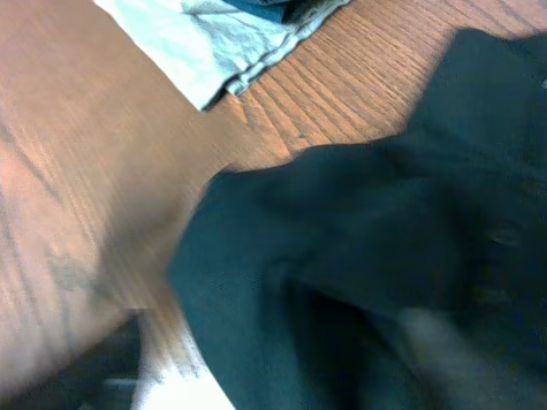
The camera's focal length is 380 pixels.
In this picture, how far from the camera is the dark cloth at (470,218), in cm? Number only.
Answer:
24.0
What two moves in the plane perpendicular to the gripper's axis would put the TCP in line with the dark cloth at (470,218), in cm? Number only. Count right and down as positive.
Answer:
+12.4, +3.8
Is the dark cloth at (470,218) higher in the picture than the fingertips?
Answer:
yes
